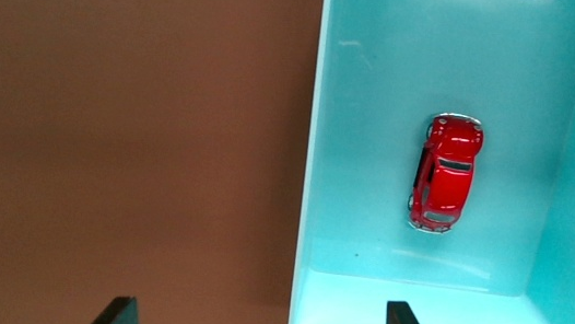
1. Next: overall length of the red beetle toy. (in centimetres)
10.8 centimeters
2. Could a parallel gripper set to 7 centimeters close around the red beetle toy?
yes
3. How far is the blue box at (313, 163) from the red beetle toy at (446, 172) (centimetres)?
12.4 centimeters
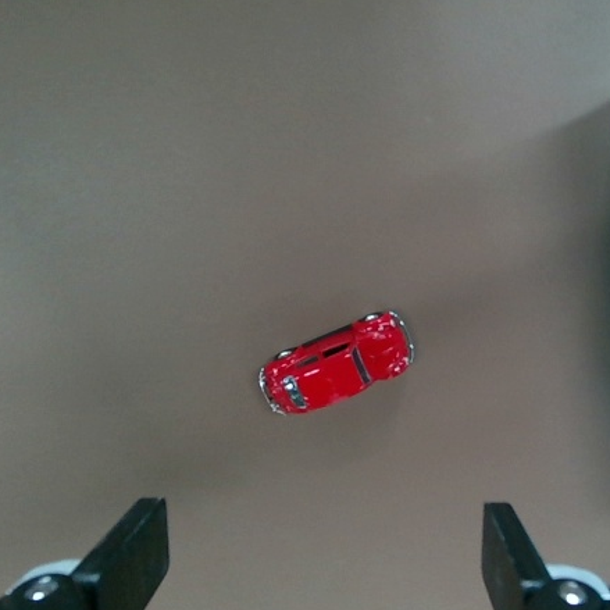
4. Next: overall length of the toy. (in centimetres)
11.1 centimeters
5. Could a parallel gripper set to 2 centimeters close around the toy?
no
